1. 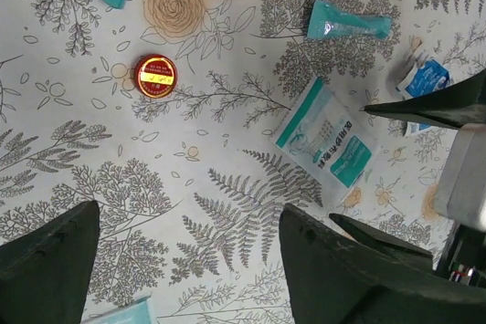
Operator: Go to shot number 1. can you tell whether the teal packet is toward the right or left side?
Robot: Right
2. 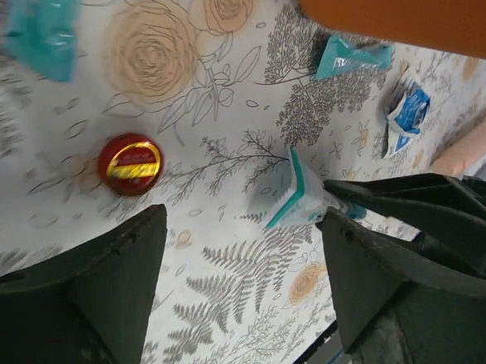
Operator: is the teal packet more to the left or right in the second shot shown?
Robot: Left
